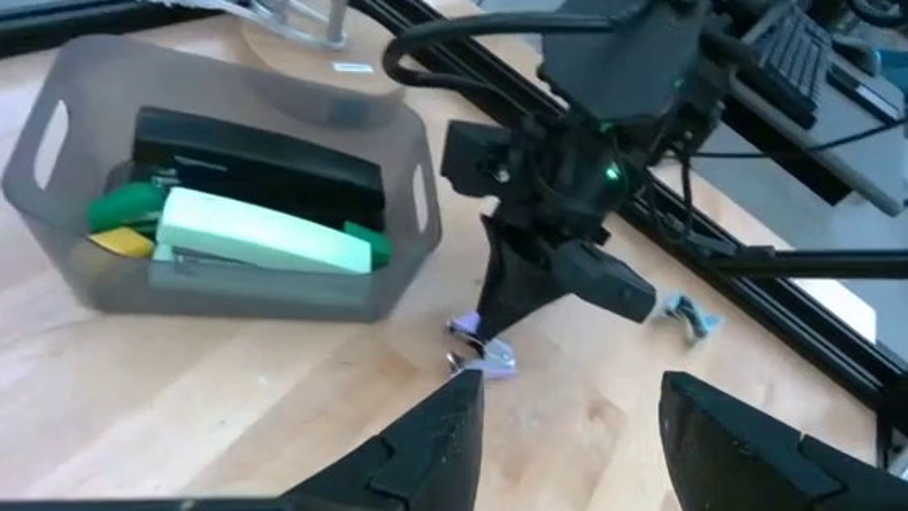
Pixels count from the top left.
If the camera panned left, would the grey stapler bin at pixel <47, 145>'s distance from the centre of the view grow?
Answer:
no
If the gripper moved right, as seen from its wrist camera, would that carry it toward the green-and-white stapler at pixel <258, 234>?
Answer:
no
